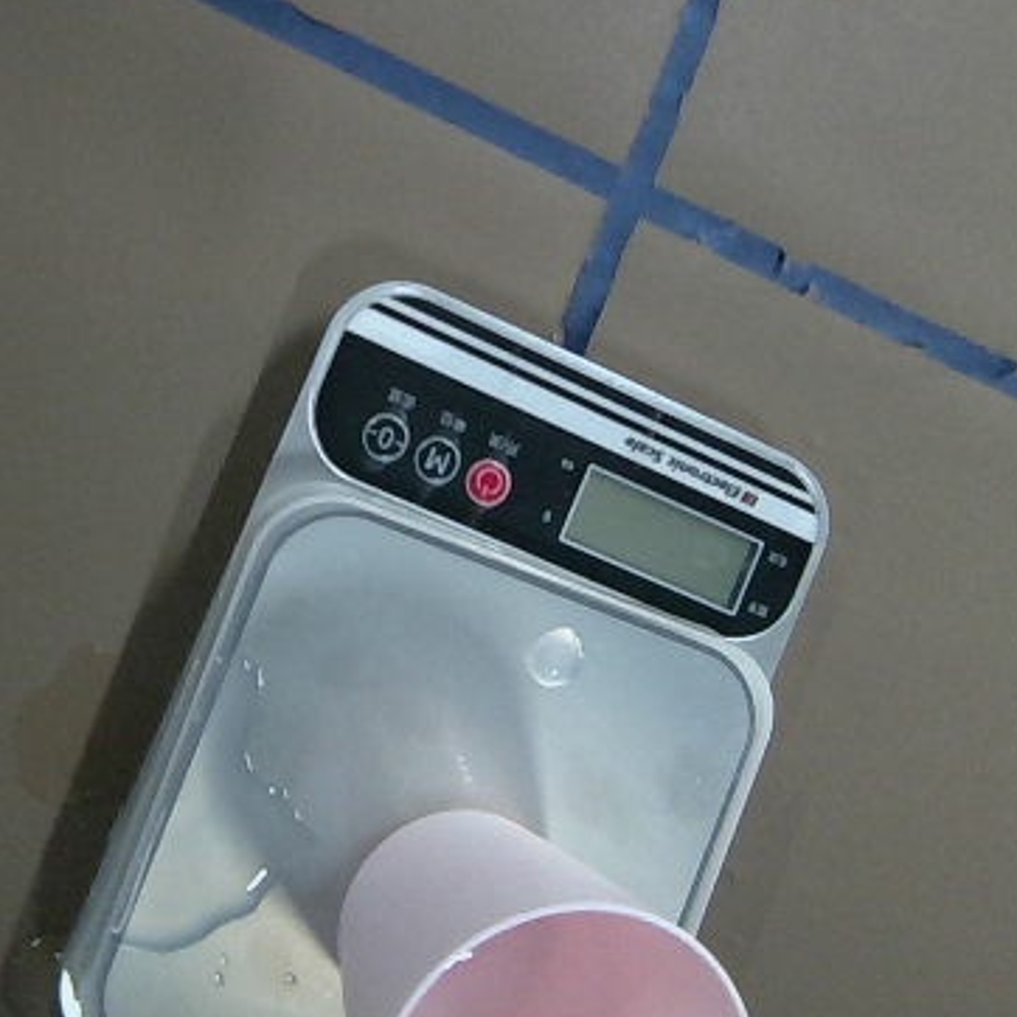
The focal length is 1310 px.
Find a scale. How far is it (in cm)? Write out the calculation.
Pixel: (633, 523)
Opposite edges: (193, 648), (718, 871)
Span in pixels = √((718 − 193)² + (871 − 648)²) = 570 px
Physical span ≈ 17.2 cm
Distance from the camera = focal length × physical span ÷ span in pixels = 1310 × 17.2 ÷ 570 = 39.5 cm
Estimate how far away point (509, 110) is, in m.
0.375
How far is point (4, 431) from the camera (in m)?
0.348
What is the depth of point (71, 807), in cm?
35.0
